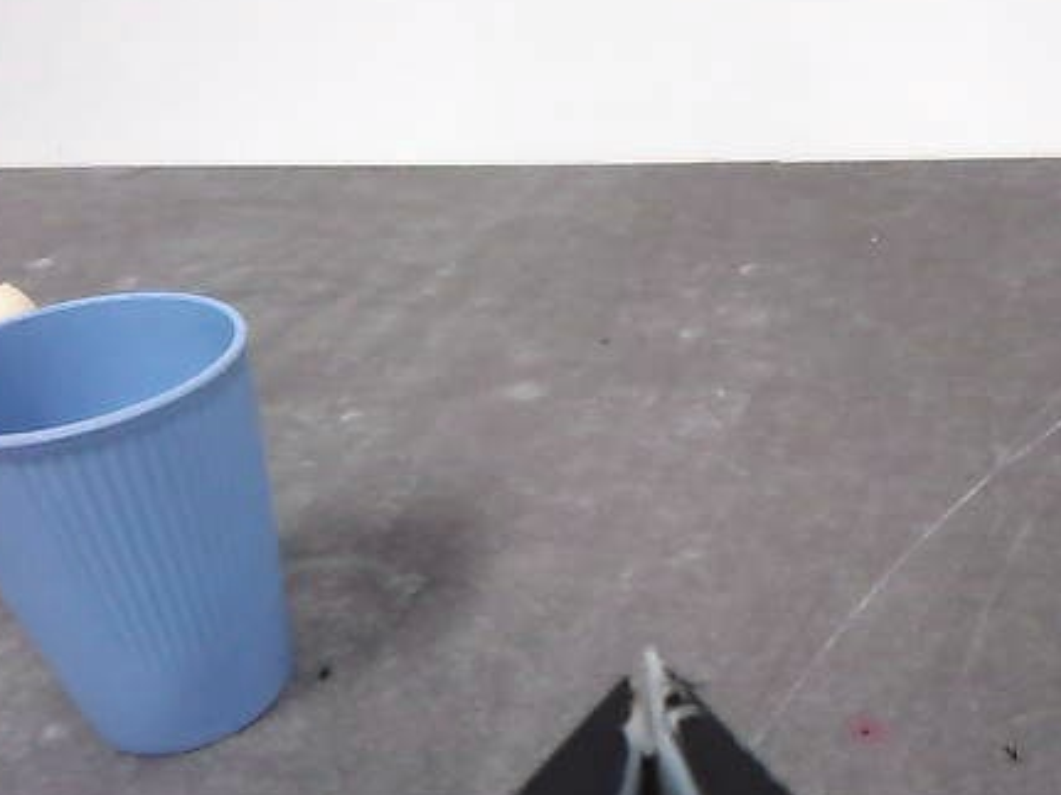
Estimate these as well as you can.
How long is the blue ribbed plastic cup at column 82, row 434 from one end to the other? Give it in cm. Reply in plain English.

around 12.2 cm

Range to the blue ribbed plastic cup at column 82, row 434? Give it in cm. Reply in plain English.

Depth: 24.4 cm.

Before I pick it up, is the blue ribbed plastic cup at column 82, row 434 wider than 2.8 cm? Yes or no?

yes

